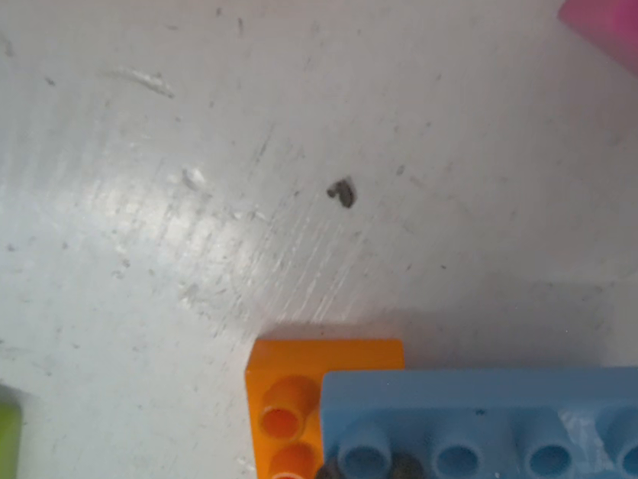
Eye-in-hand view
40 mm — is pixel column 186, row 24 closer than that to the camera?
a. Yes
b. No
b
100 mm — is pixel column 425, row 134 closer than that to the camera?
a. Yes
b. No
a
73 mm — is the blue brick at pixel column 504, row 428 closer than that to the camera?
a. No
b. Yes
a
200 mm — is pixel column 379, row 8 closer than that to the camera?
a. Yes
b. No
a
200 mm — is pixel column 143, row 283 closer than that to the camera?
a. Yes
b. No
a
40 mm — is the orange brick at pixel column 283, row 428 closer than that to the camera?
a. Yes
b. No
b
